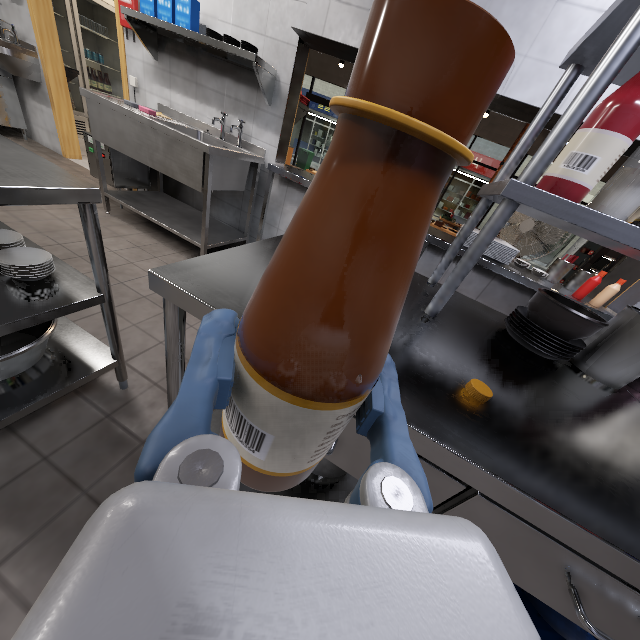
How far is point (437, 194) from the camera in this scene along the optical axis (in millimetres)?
60

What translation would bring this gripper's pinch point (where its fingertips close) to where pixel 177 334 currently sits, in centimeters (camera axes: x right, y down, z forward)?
(-27.0, 1.4, 35.2)

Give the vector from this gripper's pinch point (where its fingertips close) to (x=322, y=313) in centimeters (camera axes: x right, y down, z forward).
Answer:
(1.0, -1.6, -5.7)

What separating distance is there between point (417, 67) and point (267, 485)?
14.8cm

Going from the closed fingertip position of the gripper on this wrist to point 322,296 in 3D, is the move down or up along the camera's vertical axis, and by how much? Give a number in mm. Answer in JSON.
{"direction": "up", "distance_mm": 20}

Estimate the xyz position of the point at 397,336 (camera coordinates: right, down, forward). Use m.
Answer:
(0.155, 0.033, 0.483)

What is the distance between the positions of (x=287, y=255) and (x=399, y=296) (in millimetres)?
34

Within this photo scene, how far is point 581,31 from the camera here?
119.6 centimetres

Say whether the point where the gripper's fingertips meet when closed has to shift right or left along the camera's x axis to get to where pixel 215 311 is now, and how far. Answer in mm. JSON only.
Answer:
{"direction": "left", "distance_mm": 35}

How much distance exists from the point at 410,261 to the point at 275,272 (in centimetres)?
3.8

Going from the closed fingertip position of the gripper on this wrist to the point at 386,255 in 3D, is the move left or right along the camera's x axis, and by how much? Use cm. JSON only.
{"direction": "right", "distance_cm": 2.6}

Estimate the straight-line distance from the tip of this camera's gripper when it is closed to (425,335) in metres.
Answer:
0.47

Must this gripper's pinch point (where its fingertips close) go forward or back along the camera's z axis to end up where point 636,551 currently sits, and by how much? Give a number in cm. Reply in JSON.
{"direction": "forward", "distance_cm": 15.7}

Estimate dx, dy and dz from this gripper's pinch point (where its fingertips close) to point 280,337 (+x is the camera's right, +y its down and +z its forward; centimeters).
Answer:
(-0.3, -0.9, -5.1)

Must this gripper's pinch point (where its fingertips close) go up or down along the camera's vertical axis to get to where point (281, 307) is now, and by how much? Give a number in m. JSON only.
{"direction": "up", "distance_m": 0.018}

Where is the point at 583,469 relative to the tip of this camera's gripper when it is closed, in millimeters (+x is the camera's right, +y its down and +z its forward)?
(397, 206, 235)

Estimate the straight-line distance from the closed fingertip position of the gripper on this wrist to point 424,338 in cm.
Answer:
45.4

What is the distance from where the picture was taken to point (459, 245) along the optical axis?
0.75 m

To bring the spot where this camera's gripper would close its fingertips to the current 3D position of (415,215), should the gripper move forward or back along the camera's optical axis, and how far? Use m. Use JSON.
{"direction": "back", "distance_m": 0.064}

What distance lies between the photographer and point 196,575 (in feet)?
0.10
